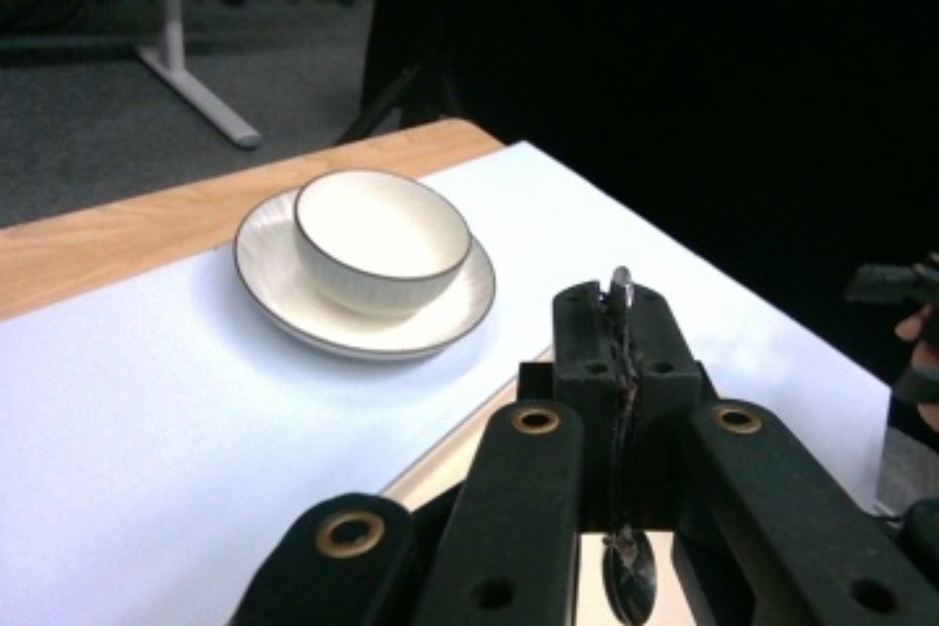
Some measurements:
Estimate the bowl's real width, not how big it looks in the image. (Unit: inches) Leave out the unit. 4.5
